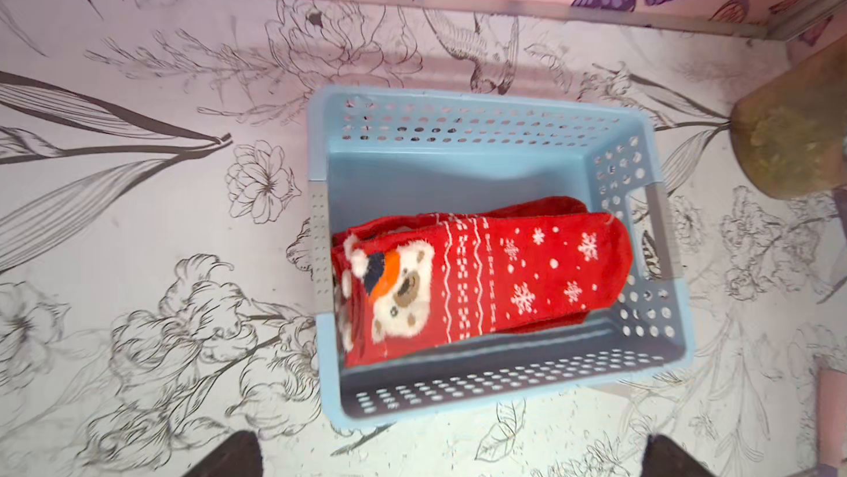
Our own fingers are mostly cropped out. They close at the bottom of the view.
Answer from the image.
gripper tip distance to the blue basket at [407, 151] (centimeters)	29.0
sensor-to-snowflake sock at [461, 277] distance (centimeters)	27.9
